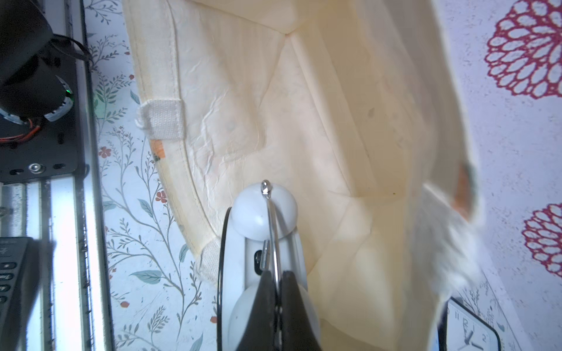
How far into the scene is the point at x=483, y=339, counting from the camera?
approximately 37.2 cm
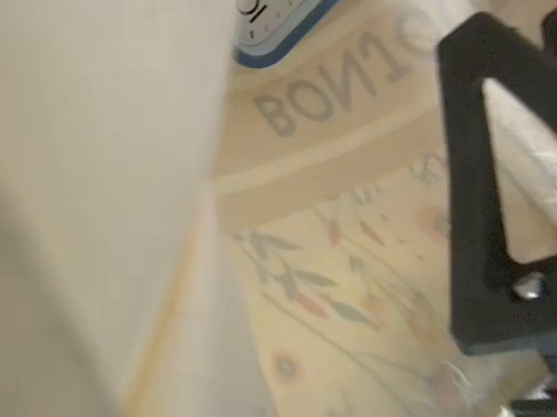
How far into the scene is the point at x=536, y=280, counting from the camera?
approximately 12.0 cm
